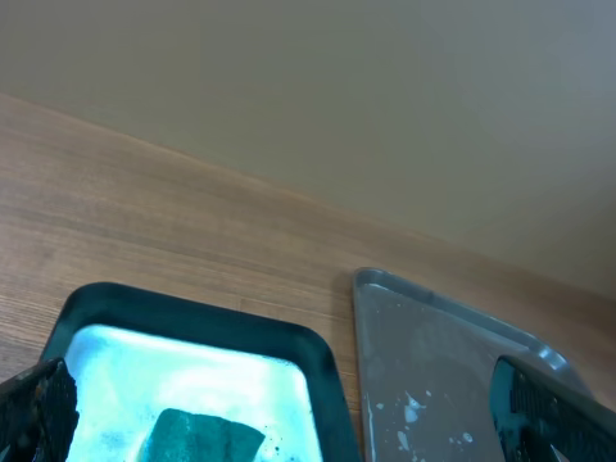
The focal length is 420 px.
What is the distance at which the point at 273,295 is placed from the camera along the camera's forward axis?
0.40 m

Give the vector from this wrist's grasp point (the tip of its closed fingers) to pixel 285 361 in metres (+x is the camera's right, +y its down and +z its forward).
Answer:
(-0.011, 0.067, 0.228)

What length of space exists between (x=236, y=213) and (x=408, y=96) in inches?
11.77

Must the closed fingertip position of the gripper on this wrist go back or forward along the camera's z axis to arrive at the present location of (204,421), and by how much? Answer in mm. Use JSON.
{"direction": "forward", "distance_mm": 130}

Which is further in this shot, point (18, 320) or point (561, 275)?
point (561, 275)

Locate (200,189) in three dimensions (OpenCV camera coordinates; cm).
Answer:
(-13.5, -5.3, 51.8)

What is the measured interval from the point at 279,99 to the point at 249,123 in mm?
54

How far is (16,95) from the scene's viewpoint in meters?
0.51

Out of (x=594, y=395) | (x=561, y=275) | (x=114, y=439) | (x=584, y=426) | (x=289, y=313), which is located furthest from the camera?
(x=561, y=275)

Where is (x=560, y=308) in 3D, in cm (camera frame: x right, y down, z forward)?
(41.8, 12.9, 71.3)

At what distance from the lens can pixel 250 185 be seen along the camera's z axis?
59.0 centimetres

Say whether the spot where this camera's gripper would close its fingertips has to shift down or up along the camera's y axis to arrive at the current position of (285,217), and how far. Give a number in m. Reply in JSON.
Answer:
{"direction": "up", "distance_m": 0.052}

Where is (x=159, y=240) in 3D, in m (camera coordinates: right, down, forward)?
(-0.145, 0.009, 0.398)

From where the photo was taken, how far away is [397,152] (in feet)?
2.11

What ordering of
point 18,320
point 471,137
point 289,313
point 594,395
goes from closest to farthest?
1. point 18,320
2. point 289,313
3. point 594,395
4. point 471,137

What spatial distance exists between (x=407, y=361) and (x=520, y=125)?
1.438 ft

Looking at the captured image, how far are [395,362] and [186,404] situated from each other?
21.0cm

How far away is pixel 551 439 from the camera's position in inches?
3.05

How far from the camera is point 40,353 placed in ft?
0.82

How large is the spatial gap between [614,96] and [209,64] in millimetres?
596

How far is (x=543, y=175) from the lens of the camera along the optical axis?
70.5 cm

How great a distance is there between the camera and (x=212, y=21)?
508mm

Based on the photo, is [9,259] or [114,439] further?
[9,259]

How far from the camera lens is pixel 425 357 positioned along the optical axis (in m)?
0.42

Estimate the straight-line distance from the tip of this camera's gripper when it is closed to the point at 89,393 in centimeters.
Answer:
20.3

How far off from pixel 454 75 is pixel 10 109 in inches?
22.80
